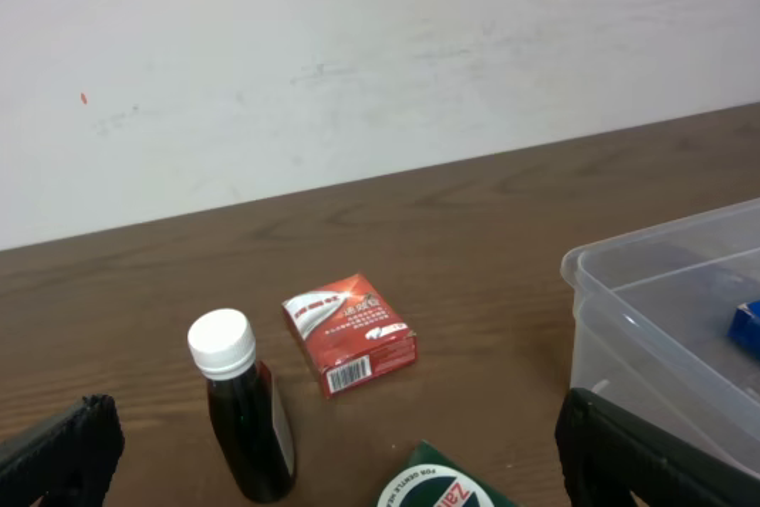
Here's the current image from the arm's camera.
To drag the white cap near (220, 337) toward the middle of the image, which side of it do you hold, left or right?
Right.

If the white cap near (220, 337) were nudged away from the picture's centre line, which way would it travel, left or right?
Left.

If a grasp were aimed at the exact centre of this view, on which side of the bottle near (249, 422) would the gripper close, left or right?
Right.

